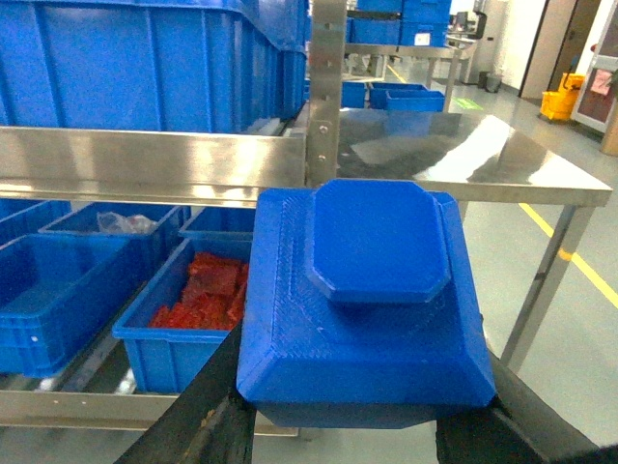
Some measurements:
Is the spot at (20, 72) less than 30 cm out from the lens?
no
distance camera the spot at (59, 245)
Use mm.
1144
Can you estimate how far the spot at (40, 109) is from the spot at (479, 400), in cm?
61.0
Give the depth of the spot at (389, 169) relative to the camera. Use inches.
32.2
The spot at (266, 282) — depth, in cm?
7.1
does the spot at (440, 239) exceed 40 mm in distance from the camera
yes
